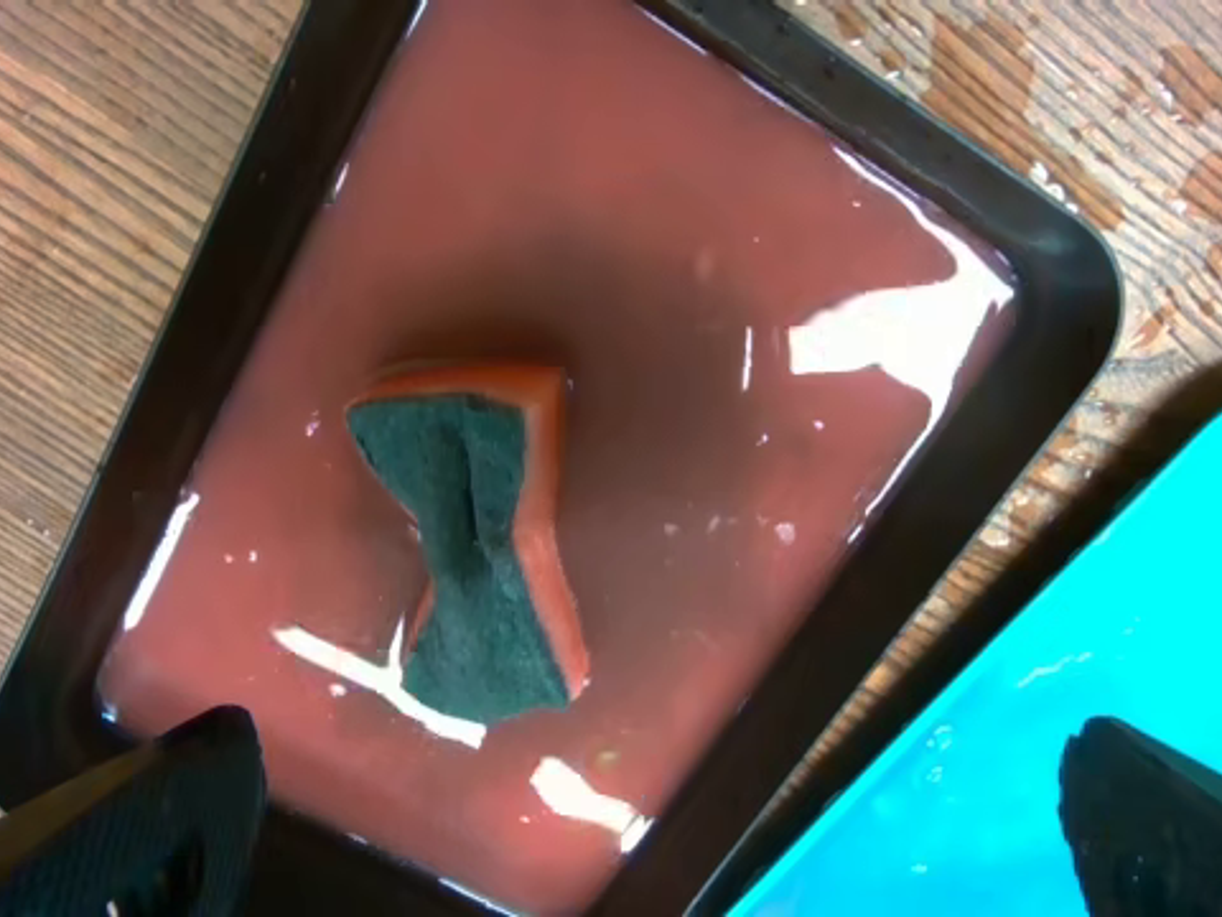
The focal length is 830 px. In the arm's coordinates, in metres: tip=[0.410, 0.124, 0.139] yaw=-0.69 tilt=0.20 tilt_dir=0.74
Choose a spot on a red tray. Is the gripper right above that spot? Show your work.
Red tray: at (688, 383)
Spot straight below the gripper: (648, 451)
Gap right in the image ~ 0.011 m
Gap up in the image ~ 0.020 m
Image right, in the arm's axes = (cos(yaw), sin(yaw)) = (cos(-0.69), sin(-0.69)) = (0.771, -0.637)
Image up, in the arm's axes = (-sin(yaw), cos(yaw)) = (0.637, 0.771)
Move = gap right * image right + gap up * image up = 0.011 * (0.771, -0.637) + 0.020 * (0.637, 0.771) = (0.021, 0.008) m
Goal = tip + move = (0.410, 0.124) + (0.021, 0.008) = (0.431, 0.132) m
Length of the move = sqrt(0.021**2 + 0.008**2) = 0.022 m
Lined up (within 0.02 m)? 0.022 >= 0.02, so no
